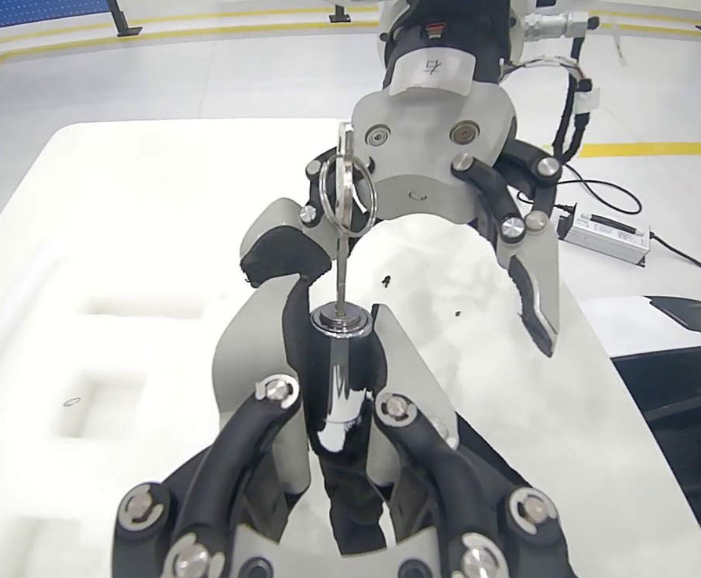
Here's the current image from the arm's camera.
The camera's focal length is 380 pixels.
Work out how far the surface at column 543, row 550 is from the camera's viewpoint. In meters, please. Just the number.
0.062
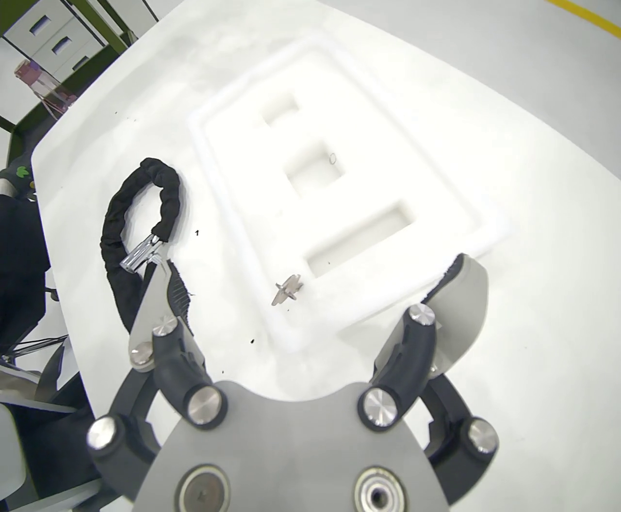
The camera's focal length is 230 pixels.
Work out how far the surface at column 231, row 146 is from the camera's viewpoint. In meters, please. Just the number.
0.256
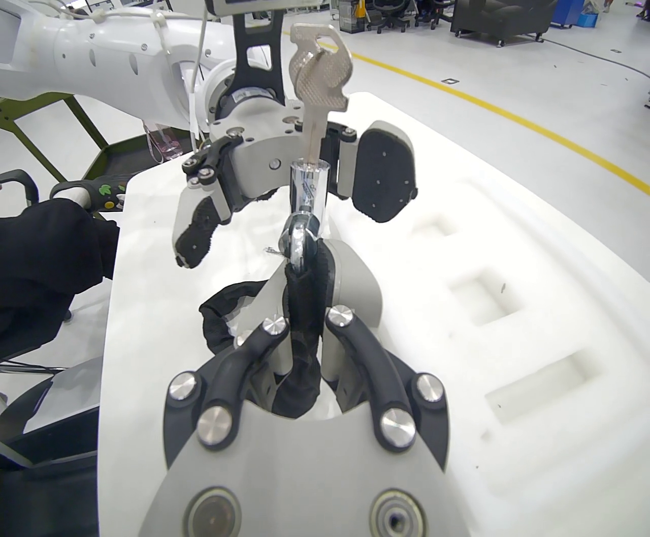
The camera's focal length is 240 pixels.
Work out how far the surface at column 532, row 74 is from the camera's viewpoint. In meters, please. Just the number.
1.789
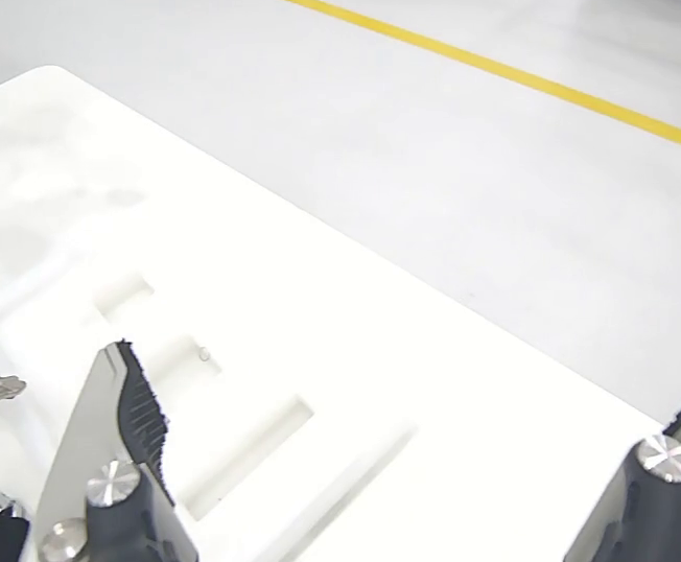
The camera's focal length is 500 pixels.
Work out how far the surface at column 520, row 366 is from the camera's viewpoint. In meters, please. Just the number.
0.376
